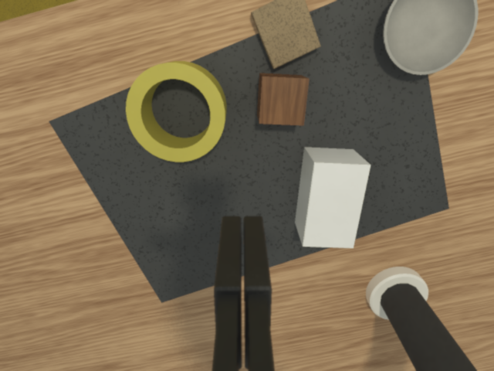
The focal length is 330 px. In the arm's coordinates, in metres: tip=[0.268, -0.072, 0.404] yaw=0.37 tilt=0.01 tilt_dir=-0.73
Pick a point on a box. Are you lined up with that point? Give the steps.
Box: pixel (285, 30)
Going straight down, the gripper lands at: (240, 95)
Offset right in the picture ≈ 0.050 m
Offset up in the picture ≈ 0.071 m
Picture right, in the arm's axes = (cos(yaw), sin(yaw)) = (cos(0.37), sin(0.37)) = (0.932, 0.362)
Picture up, in the arm's axes = (-sin(yaw), cos(yaw)) = (-0.362, 0.932)
Move = offset right * picture right + offset up * picture up = 0.050 * (0.932, 0.362) + 0.071 * (-0.362, 0.932) = (0.021, 0.084) m
New position = tip + move = (0.268, -0.072) + (0.021, 0.084) = (0.289, 0.012) m
Distance to move = sqrt(0.021^2 + 0.084^2) = 0.087 m
Lined up (within 0.02 m)? 0.087 >= 0.02, so no
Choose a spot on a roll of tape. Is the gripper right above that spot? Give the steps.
Roll of tape: pixel (153, 131)
Going straight down, the gripper lands at: (240, 95)
Offset right in the picture ≈ -0.101 m
Offset up in the picture ≈ -0.037 m
Picture right, in the arm's axes = (cos(yaw), sin(yaw)) = (cos(0.37), sin(0.37)) = (0.932, 0.362)
Picture up, in the arm's axes = (-sin(yaw), cos(yaw)) = (-0.362, 0.932)
Move = offset right * picture right + offset up * picture up = -0.101 * (0.932, 0.362) + (-0.037) * (-0.362, 0.932) = (-0.081, -0.071) m
New position = tip + move = (0.268, -0.072) + (-0.081, -0.071) = (0.187, -0.143) m
Distance to move = sqrt((-0.081)^2 + (-0.071)^2) = 0.108 m
Lined up (within 0.02 m)? 0.108 >= 0.02, so no
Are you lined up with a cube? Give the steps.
Cube: pixel (282, 99)
Going straight down, the gripper lands at: (240, 95)
Offset right in the picture ≈ 0.046 m
Offset up in the picture ≈ 0.002 m
Picture right, in the arm's axes = (cos(yaw), sin(yaw)) = (cos(0.37), sin(0.37)) = (0.932, 0.362)
Picture up, in the arm's axes = (-sin(yaw), cos(yaw)) = (-0.362, 0.932)
Move = offset right * picture right + offset up * picture up = 0.046 * (0.932, 0.362) + 0.002 * (-0.362, 0.932) = (0.042, 0.019) m
New position = tip + move = (0.268, -0.072) + (0.042, 0.019) = (0.310, -0.053) m
Distance to move = sqrt(0.042^2 + 0.019^2) = 0.046 m
Lined up (within 0.02 m)? 0.046 >= 0.02, so no
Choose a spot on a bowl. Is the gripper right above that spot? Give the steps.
Bowl: pixel (428, 32)
Going straight down, the gripper lands at: (240, 95)
Offset right in the picture ≈ 0.216 m
Offset up in the picture ≈ 0.070 m
Picture right, in the arm's axes = (cos(yaw), sin(yaw)) = (cos(0.37), sin(0.37)) = (0.932, 0.362)
Picture up, in the arm's axes = (-sin(yaw), cos(yaw)) = (-0.362, 0.932)
Move = offset right * picture right + offset up * picture up = 0.216 * (0.932, 0.362) + 0.070 * (-0.362, 0.932) = (0.176, 0.143) m
New position = tip + move = (0.268, -0.072) + (0.176, 0.143) = (0.444, 0.071) m
Distance to move = sqrt(0.176^2 + 0.143^2) = 0.227 m
Lined up (within 0.02 m)? 0.227 >= 0.02, so no
